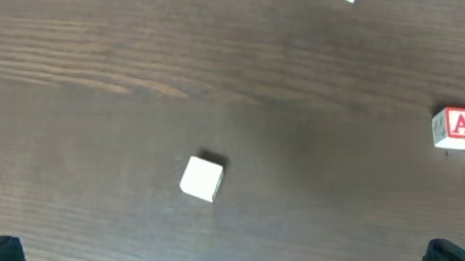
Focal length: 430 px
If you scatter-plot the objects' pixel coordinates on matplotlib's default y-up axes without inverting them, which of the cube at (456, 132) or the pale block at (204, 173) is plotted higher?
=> The pale block.
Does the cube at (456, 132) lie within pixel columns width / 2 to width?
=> Yes.
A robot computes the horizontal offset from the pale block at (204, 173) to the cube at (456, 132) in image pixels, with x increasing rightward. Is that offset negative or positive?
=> Positive.
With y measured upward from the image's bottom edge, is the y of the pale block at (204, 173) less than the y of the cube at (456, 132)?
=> Yes.
